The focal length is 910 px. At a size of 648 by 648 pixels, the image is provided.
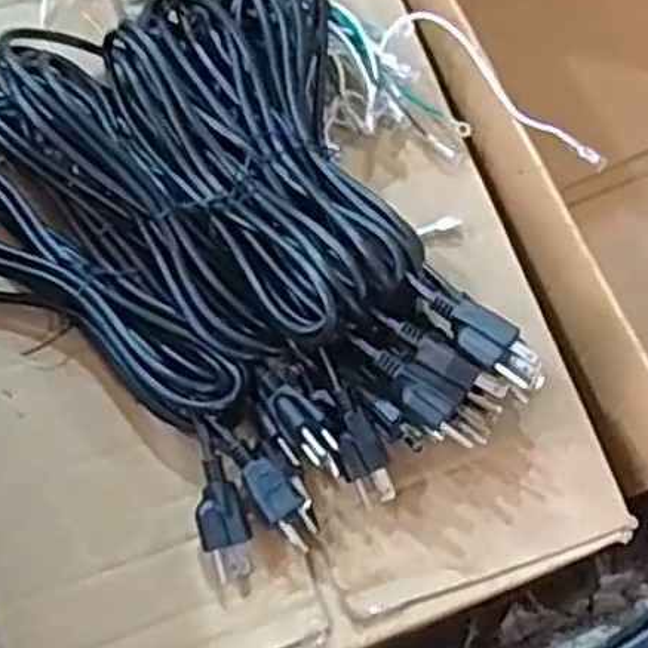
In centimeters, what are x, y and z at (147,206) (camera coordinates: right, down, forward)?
(-10.1, -6.7, 54.1)

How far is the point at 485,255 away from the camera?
1.811 feet

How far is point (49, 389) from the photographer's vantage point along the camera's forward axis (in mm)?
547

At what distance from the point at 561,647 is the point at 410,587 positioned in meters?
0.11

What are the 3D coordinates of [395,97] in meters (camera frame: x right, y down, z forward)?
(0.045, -0.138, 0.562)

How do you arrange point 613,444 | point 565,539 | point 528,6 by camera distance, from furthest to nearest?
point 528,6
point 613,444
point 565,539

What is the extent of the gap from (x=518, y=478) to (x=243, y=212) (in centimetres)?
21.7

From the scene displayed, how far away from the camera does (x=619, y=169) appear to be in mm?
827

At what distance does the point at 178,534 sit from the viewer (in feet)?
1.68

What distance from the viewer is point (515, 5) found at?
3.021 feet

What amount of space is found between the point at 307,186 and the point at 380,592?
0.749 ft

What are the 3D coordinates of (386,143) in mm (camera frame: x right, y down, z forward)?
(41, -113, 579)

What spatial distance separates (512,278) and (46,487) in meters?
0.30

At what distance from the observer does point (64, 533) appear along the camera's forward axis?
513mm

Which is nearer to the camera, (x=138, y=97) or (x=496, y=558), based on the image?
(x=496, y=558)

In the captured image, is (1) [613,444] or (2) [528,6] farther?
(2) [528,6]

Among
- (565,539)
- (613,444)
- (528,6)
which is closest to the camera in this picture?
(565,539)

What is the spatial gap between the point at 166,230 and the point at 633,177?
48.1cm

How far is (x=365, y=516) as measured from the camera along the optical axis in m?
0.52

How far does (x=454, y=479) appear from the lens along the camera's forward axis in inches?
20.44

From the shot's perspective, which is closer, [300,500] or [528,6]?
[300,500]

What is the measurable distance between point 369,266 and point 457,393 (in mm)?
84

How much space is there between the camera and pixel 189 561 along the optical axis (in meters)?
0.51
